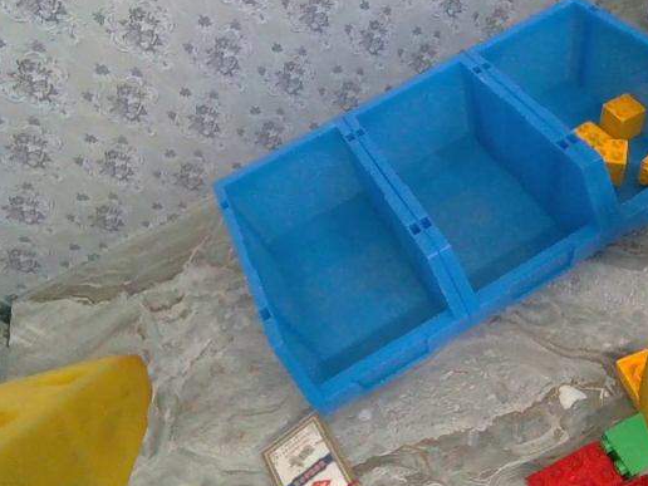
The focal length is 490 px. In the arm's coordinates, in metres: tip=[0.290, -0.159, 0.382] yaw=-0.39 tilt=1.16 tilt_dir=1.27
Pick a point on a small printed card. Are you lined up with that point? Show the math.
Small printed card: pixel (309, 459)
Spot straight below the gripper: below the picture
Offset right in the picture: about -0.144 m
Offset up in the picture: about 0.064 m
Picture right, in the arm's axes = (cos(yaw), sin(yaw)) = (cos(-0.39), sin(-0.39)) = (0.925, -0.380)
Picture up, in the arm's axes = (-sin(yaw), cos(yaw)) = (0.380, 0.925)
Move = offset right * picture right + offset up * picture up = -0.144 * (0.925, -0.380) + 0.064 * (0.380, 0.925) = (-0.109, 0.114) m
Goal = tip + move = (0.290, -0.159) + (-0.109, 0.114) = (0.181, -0.045) m
Length of the move = sqrt((-0.109)^2 + 0.114^2) = 0.158 m
Lined up (within 0.02 m)? 0.158 >= 0.02, so no
